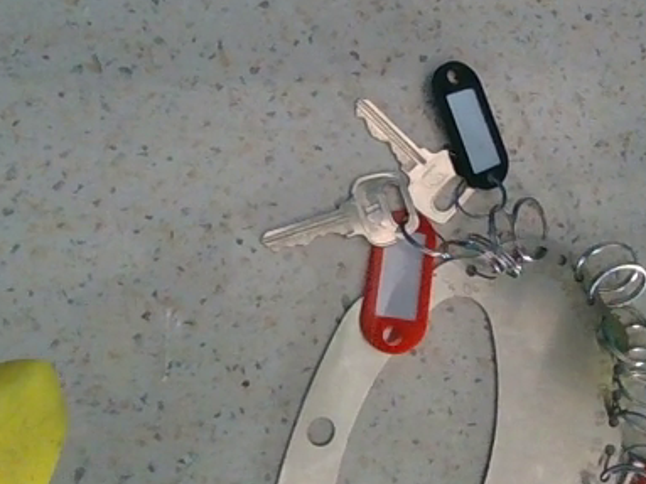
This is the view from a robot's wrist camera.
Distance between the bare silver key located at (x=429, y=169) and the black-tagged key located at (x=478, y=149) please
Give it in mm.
20 millimetres

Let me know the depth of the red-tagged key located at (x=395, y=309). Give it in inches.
8.8 inches

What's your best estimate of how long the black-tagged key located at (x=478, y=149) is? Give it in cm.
4.8 centimetres

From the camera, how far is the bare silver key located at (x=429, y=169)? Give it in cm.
23.6 centimetres

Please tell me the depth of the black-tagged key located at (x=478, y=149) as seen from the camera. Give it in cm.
24.0 centimetres

